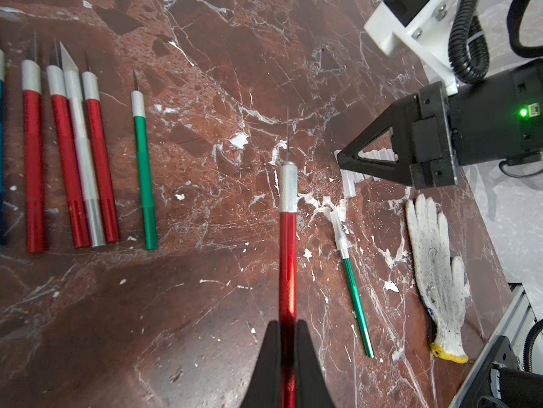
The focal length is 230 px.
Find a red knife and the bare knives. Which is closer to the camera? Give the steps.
Red knife: pixel (287, 254), depth ≈ 9.7 cm
Bare knives: pixel (33, 169), depth ≈ 13.2 cm
Comparison: 9.7 < 13.2
Answer: red knife
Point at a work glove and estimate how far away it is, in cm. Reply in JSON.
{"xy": [435, 269], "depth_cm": 34.1}
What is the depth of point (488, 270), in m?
0.46
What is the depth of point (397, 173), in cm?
19.6
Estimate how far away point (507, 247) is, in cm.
55.1
